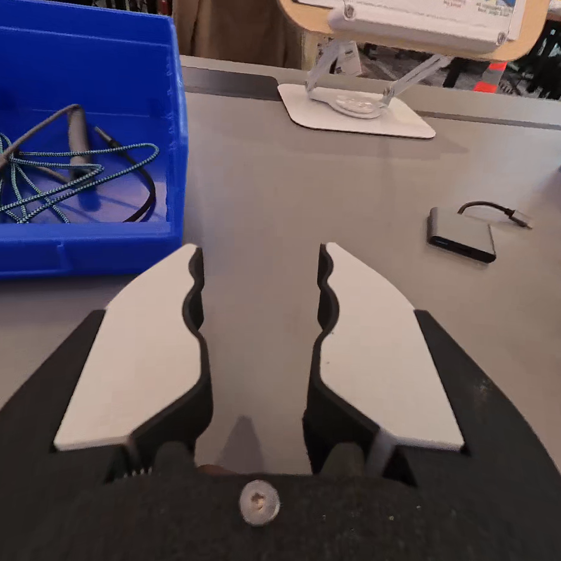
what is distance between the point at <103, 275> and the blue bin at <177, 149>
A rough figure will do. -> 0.11 m
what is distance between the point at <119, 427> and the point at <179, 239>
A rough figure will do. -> 0.14 m
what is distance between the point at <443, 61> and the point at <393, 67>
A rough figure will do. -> 4.14 m
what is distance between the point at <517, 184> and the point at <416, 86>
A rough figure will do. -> 0.37 m
